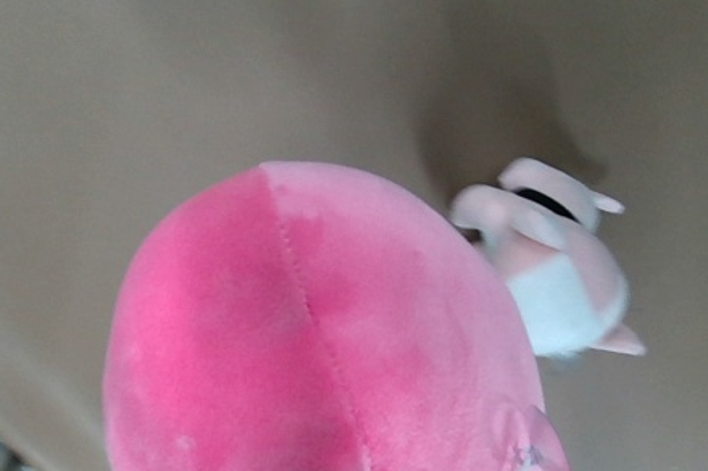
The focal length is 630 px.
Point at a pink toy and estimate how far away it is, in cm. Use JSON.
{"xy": [318, 345], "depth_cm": 18.5}
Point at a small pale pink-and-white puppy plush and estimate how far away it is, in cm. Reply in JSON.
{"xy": [536, 221], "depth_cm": 42.6}
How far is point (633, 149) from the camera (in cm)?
55.8
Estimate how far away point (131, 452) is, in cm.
18.2
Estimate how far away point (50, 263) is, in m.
0.516
